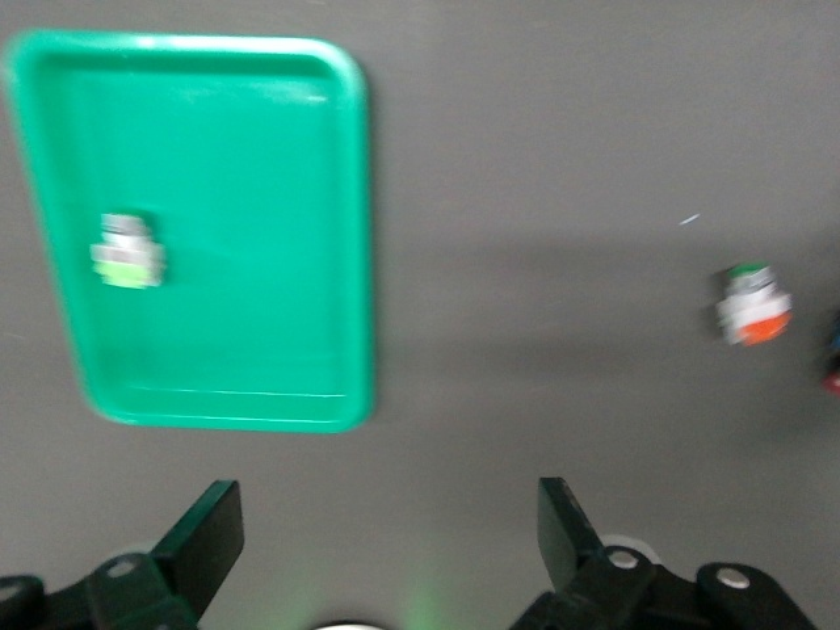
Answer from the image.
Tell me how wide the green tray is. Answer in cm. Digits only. 27.1
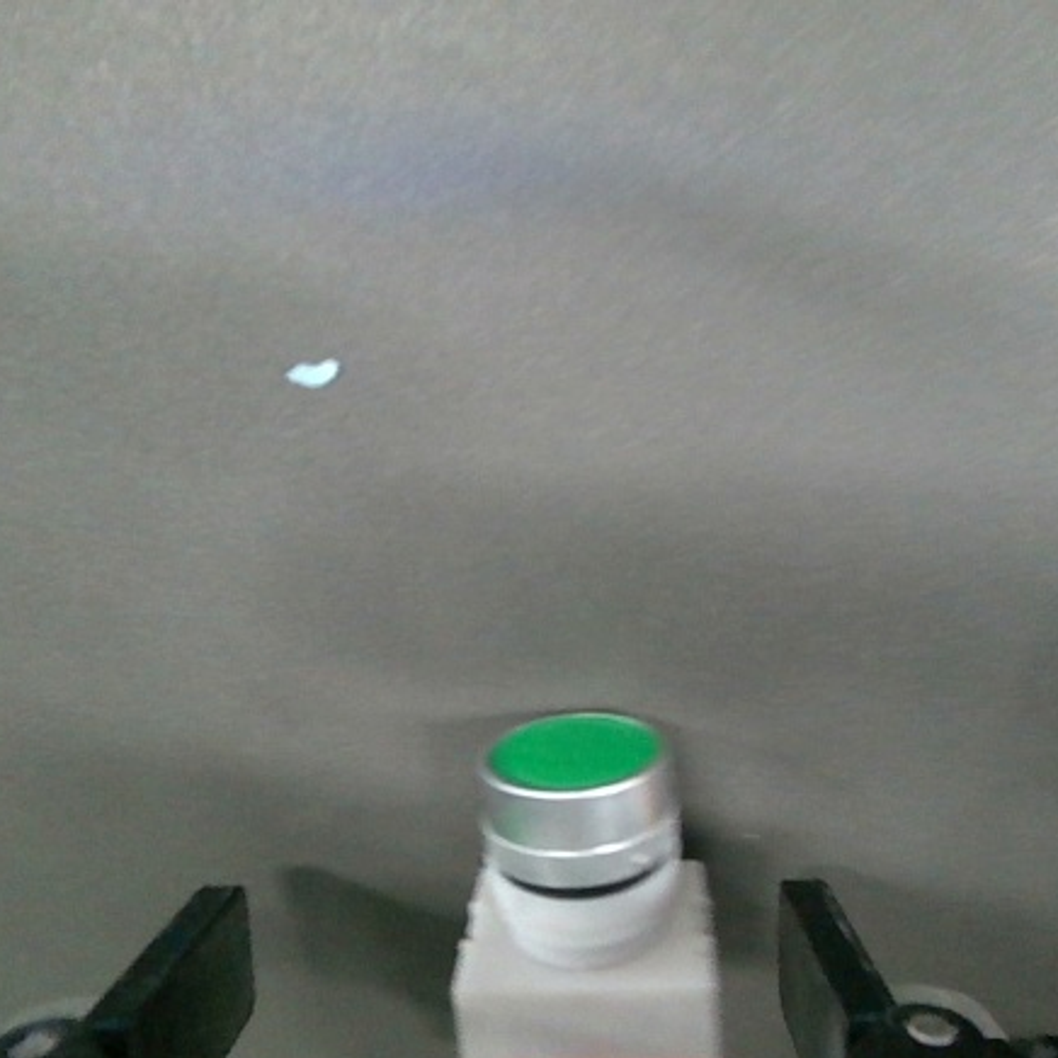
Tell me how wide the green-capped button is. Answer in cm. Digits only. 2.7
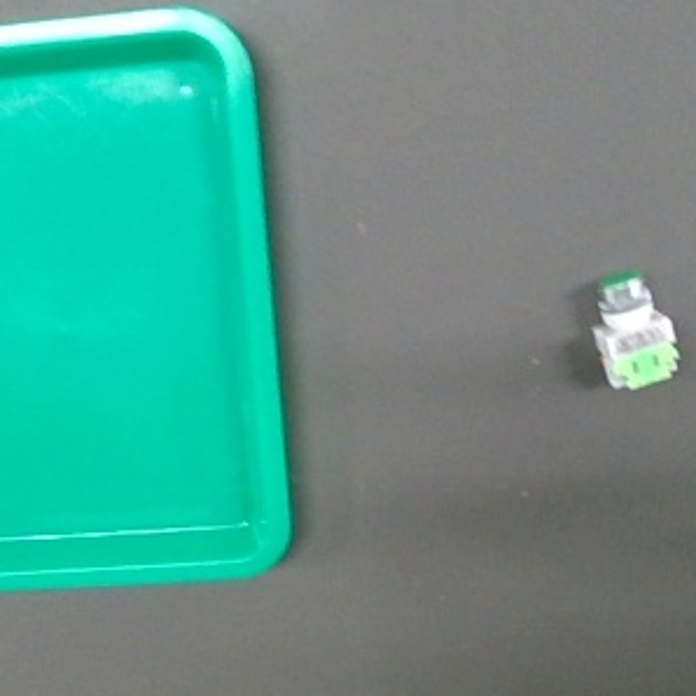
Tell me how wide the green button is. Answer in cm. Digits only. 4.2
